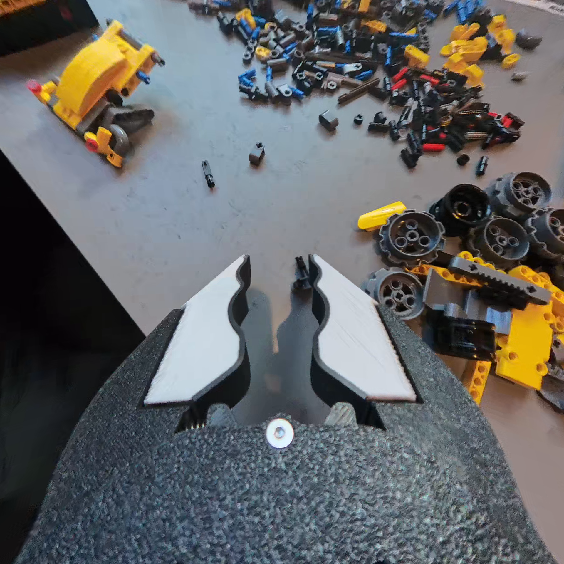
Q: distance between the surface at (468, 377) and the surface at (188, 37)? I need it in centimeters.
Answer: 35
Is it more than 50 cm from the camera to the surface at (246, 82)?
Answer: No
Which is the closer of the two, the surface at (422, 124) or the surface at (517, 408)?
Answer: surface at (517, 408)
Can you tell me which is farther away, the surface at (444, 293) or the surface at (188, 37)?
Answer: surface at (188, 37)
